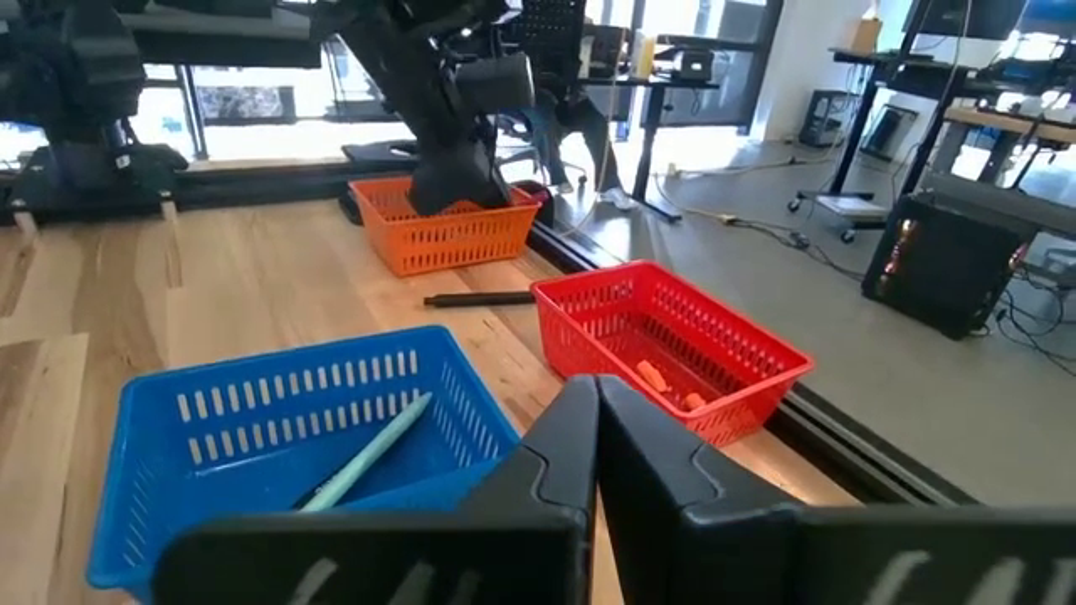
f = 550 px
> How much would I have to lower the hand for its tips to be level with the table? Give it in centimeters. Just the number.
15.8
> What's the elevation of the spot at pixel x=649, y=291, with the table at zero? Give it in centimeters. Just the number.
3.5
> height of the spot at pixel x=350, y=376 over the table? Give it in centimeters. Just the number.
3.8
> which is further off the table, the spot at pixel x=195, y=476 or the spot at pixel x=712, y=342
spot at pixel x=712, y=342
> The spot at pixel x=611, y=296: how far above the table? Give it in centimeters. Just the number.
3.2
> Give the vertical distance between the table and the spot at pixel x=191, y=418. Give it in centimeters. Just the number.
3.4
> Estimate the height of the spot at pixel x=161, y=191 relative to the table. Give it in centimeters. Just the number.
2.3
